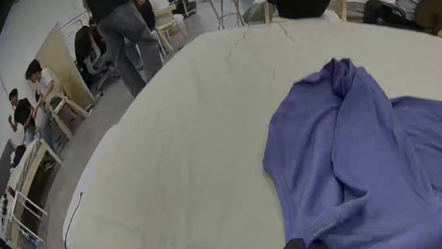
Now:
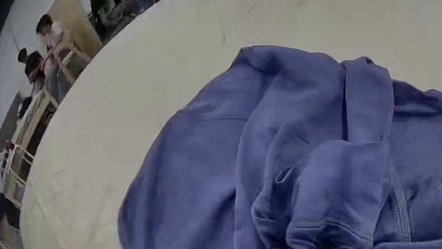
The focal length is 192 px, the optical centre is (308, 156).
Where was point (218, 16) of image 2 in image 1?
[256, 78]
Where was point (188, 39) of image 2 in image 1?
[246, 96]
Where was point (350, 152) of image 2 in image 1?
[358, 140]
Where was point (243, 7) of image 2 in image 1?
[270, 71]
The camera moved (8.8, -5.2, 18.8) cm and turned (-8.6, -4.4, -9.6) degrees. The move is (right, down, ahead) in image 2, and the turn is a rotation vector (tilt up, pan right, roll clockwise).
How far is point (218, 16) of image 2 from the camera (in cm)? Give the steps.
In image 1: (256, 78)
Lens distortion: too large to triangulate
Depth ~ 23.6 cm
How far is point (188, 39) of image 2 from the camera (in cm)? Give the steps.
In image 1: (246, 96)
Lens distortion: too large to triangulate
Depth ~ 20.1 cm
